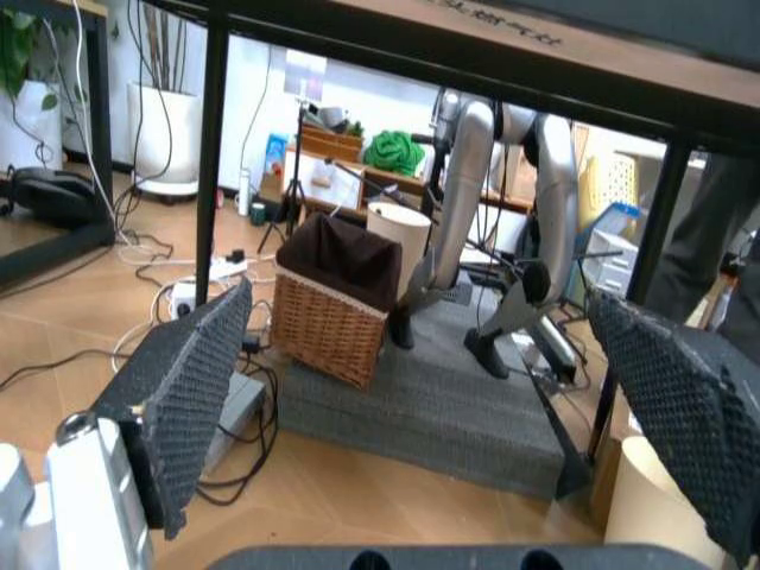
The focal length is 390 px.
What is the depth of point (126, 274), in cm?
151.4
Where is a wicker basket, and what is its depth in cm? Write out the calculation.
Position in the image: (323, 327)
Opposite edges: (273, 305), (377, 352)
Span in pixels = √((377 − 273)² + (352 − 305)²) = 114 px
Real span ≈ 29.0 cm
Distance = focal length × real span / span in pixels = 390 × 29.0 / 114 = 99.2 cm
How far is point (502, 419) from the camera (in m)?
1.060
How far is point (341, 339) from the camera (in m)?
1.011
